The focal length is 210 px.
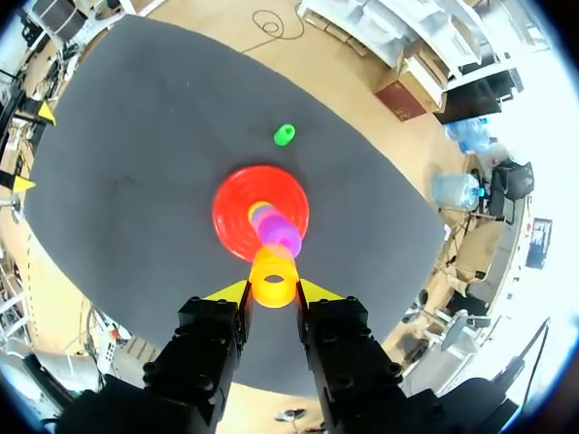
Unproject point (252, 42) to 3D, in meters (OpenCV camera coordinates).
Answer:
(-0.231, -1.143, 0.965)

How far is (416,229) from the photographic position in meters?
0.472

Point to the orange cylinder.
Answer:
(274, 274)

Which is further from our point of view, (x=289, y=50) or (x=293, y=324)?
(x=289, y=50)

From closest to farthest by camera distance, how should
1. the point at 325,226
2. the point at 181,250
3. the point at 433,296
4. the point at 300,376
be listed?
the point at 181,250 → the point at 325,226 → the point at 300,376 → the point at 433,296

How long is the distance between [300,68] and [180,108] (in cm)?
109.3

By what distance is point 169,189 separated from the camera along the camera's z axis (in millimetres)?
327

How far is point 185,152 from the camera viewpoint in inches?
12.81

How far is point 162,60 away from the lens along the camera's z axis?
277mm

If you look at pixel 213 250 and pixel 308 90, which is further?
pixel 308 90

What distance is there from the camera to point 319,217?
0.400 m

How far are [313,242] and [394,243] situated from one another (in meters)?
0.219

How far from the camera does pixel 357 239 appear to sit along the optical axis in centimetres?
42.8

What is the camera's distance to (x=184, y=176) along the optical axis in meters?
0.331

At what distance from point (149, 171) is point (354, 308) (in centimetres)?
39.0

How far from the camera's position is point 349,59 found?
3.656 ft

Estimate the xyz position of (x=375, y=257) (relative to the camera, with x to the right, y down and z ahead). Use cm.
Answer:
(20.1, 9.7, 44.6)

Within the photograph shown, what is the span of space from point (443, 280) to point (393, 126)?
64.54 inches

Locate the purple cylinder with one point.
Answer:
[281, 236]
